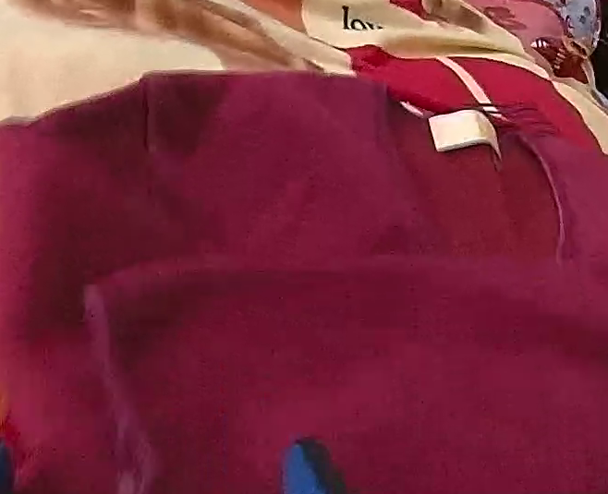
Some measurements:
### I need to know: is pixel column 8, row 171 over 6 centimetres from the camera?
yes

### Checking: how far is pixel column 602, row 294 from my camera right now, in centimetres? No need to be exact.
24 centimetres

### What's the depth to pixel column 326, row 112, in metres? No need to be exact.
0.24 metres

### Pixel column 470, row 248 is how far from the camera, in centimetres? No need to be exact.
23 centimetres

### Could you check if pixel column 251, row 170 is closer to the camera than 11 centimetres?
no

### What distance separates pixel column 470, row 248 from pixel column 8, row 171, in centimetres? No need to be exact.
18 centimetres

